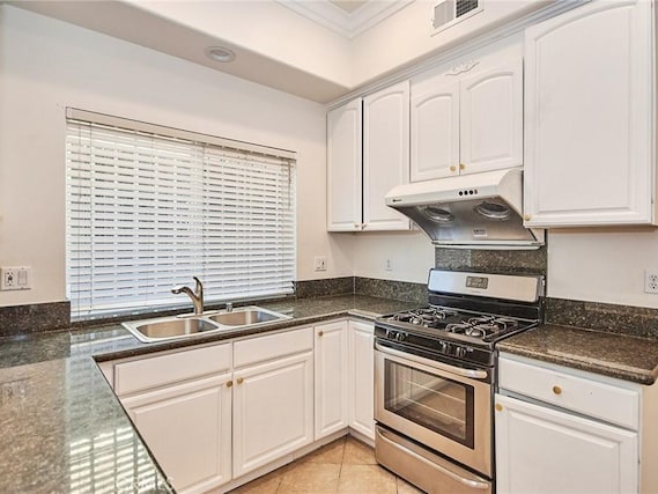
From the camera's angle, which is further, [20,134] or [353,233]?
[353,233]

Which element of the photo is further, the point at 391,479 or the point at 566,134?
the point at 391,479

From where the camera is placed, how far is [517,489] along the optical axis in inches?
64.2

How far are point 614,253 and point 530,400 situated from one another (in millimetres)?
870

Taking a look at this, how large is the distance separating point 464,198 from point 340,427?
65.8 inches

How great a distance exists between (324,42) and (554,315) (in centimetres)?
229

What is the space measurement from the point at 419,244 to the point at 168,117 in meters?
1.88

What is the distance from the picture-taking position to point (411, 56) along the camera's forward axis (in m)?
2.37

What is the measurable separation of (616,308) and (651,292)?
163mm

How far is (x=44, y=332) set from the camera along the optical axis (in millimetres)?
1964

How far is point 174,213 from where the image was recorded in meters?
2.41

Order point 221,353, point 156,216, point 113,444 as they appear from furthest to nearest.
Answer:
1. point 156,216
2. point 221,353
3. point 113,444

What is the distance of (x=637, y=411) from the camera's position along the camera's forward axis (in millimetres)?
1322

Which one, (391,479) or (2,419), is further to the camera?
(391,479)

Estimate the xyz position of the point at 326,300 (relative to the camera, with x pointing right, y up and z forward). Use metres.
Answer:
(-0.02, -0.42, 2.96)

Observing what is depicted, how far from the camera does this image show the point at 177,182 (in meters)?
2.42

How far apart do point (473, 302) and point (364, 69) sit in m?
1.77

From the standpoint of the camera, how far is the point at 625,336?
5.81ft

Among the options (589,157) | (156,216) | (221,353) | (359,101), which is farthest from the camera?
(359,101)

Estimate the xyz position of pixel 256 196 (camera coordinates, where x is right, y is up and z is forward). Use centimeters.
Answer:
(-53, 37, 278)

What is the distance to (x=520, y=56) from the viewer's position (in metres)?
1.92

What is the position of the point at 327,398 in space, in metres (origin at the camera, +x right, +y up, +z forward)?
(-0.01, -0.98, 2.44)

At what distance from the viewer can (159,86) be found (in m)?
2.33
